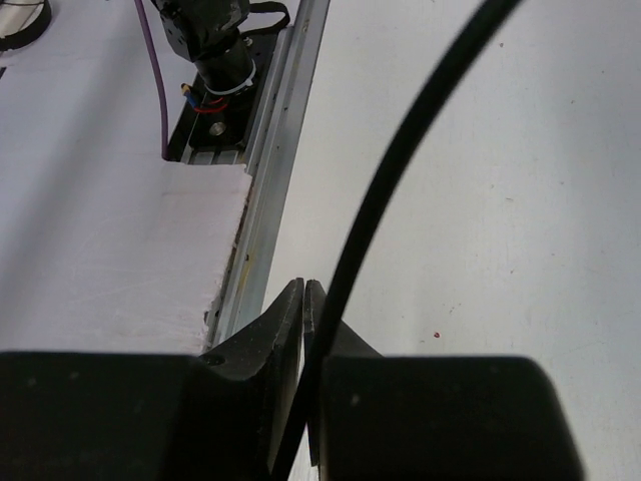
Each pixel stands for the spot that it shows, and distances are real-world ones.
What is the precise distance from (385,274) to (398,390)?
11.69 inches

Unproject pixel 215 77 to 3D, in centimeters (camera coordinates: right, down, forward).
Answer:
(-11.9, -19.2, 44.4)

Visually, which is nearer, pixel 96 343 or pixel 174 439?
pixel 174 439

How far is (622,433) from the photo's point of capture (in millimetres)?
242

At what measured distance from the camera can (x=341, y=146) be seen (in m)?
0.403

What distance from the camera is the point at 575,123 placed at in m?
0.353

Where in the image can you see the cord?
(402, 150)

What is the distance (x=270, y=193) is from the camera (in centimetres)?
39.8

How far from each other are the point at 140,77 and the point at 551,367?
597 millimetres

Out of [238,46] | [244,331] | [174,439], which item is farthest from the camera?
[238,46]

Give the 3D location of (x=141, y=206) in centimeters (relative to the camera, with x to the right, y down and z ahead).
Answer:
(-19.6, -4.3, 42.8)

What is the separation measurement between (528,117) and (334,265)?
0.762 feet

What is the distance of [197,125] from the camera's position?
18.23 inches

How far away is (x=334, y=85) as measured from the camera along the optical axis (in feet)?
1.471

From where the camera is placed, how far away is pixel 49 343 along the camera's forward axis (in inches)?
14.57

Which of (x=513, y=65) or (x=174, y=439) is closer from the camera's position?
(x=174, y=439)

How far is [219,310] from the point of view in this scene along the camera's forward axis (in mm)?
349

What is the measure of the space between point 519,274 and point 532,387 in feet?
0.983
